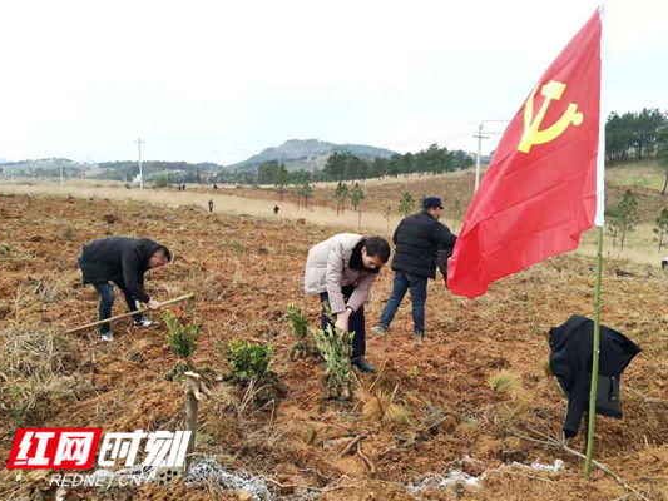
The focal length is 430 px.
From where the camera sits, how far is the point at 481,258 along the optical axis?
2674mm

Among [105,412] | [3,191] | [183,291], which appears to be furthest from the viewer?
[3,191]

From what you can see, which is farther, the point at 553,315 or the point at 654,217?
the point at 654,217

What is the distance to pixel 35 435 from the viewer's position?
285 centimetres

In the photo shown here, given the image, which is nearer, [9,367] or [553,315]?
[9,367]

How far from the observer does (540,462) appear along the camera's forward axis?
112 inches

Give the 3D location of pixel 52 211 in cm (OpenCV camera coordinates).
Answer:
(-1015, -142, 1570)

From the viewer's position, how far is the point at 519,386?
3906 mm

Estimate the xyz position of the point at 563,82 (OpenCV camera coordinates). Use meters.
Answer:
(1.35, -0.99, 2.51)

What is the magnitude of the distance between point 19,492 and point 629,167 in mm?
71181

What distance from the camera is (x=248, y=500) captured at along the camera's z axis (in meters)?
2.27

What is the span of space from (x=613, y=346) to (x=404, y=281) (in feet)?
7.70

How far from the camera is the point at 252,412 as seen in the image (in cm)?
323

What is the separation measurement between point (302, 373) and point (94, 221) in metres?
12.6

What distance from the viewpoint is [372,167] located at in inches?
2882

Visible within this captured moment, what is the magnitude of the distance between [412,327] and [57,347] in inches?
156

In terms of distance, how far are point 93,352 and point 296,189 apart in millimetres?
40427

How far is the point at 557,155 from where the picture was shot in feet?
8.03

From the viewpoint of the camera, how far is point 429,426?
318 centimetres

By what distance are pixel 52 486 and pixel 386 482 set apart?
1.81 meters

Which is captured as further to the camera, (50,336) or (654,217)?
(654,217)

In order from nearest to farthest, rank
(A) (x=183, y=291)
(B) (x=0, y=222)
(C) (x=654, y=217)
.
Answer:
(A) (x=183, y=291) → (B) (x=0, y=222) → (C) (x=654, y=217)

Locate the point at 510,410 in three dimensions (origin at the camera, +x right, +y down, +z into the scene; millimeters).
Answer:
(1429, 1292, 3454)
